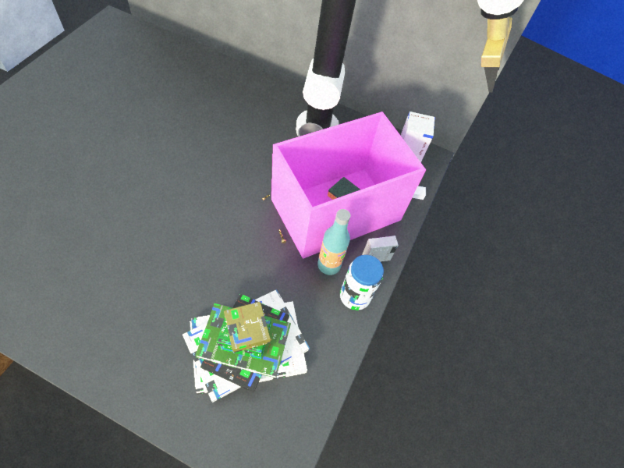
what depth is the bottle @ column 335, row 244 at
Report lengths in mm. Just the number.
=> 1001
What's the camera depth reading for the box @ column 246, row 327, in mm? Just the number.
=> 886
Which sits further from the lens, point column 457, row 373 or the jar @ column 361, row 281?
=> point column 457, row 373
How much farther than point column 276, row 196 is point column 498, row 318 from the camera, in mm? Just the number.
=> 846
